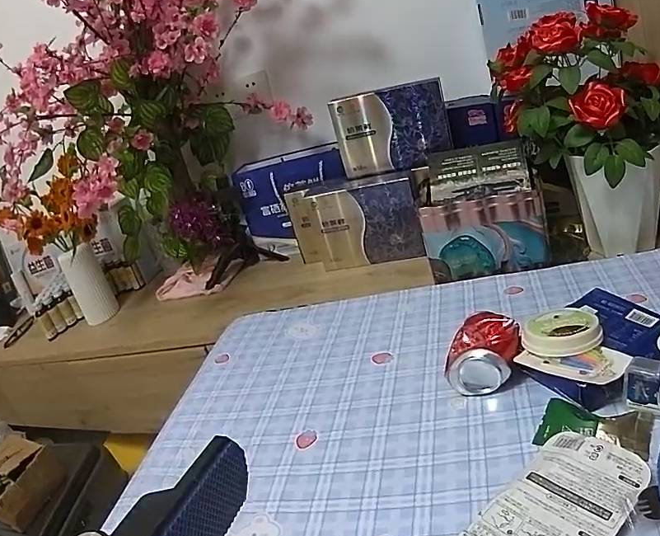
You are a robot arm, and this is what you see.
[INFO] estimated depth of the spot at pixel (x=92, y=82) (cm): 92.9
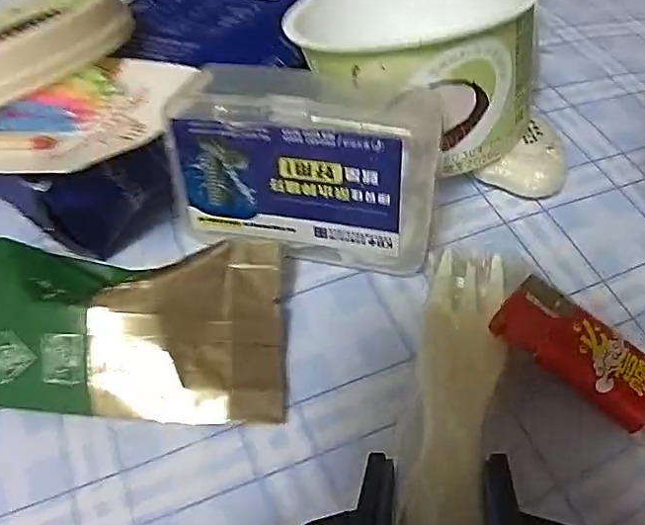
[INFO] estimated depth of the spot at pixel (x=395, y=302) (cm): 18.0
